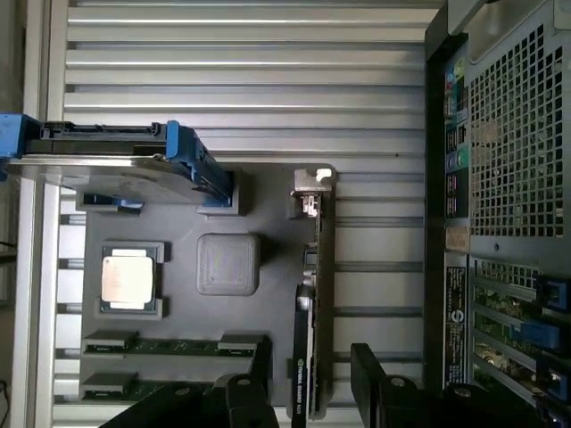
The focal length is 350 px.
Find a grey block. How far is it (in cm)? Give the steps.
Pixel: (227, 264)
Opposite edges: (196, 264), (260, 264)
Apparent size = 260 - 196 = 64 px
Physical size: about 3.0 cm
Depth = focal length * physical size / apparent size = 350 * 3.0 / 64 = 16.4 cm
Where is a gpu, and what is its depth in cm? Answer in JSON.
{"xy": [314, 294], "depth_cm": 22.9}
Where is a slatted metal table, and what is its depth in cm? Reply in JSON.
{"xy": [240, 72], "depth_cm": 32.0}
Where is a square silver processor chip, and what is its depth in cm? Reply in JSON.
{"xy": [126, 278], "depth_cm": 29.0}
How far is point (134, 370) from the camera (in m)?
0.299
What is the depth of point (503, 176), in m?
0.215
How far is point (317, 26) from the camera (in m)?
0.321
